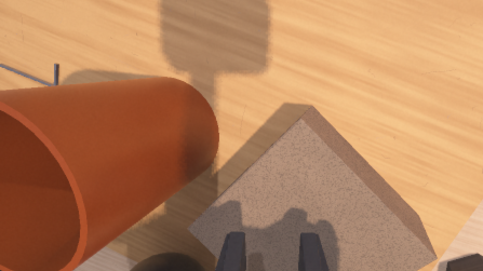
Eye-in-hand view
[request] Along the approach axis only, how far from the fingertips to the hex key?
(A) 12 centimetres
(B) 8 centimetres
[reply] A
[request] Which way, up or down in its own camera frame, should the end effector shift to point directly at the mug?
(A) up
(B) down
[reply] A
[request] Could you tell me the side and height adjustment to line the gripper up with the hex key?
(A) left: 18 centimetres, down: 5 centimetres
(B) right: 18 centimetres, up: 5 centimetres
(C) left: 18 centimetres, up: 5 centimetres
(D) right: 18 centimetres, down: 5 centimetres
[reply] C
[request] Where is the mug left-right relative to the gripper fingers, and how far?
(A) right: 6 centimetres
(B) left: 6 centimetres
[reply] B
